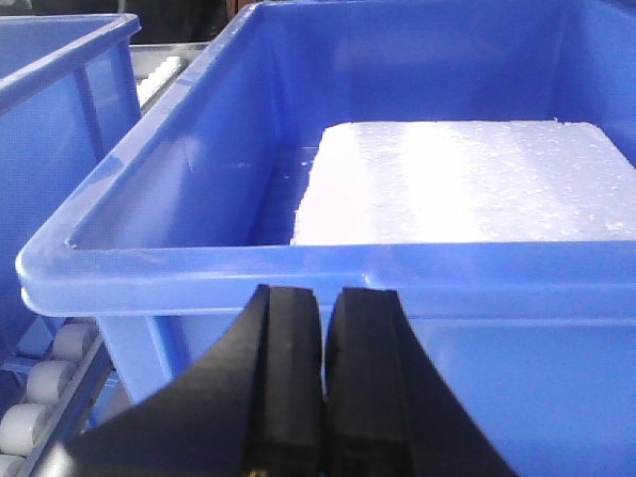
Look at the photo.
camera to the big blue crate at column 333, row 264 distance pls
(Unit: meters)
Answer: 0.160
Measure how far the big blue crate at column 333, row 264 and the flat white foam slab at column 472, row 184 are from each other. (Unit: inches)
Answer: 10.3
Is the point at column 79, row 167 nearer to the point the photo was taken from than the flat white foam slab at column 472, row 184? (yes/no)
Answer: no
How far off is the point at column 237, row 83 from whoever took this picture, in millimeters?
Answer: 435
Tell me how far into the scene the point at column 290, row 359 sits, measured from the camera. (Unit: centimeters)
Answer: 9.2
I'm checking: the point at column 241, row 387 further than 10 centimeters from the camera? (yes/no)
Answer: no
